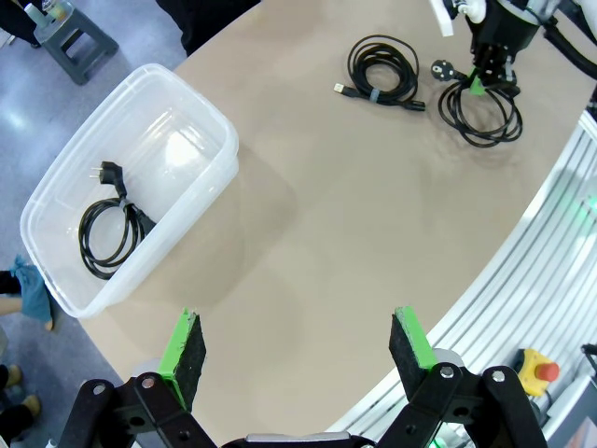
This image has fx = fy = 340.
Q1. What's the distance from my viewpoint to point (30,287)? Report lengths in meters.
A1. 1.286 meters

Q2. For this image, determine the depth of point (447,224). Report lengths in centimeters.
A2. 46.1 centimeters

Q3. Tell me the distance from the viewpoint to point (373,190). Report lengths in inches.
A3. 18.7 inches

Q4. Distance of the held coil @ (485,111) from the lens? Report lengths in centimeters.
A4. 48.0 centimeters

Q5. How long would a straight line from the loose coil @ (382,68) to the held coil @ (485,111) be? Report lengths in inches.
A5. 7.4 inches

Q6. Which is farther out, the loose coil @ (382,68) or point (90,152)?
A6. The loose coil @ (382,68)

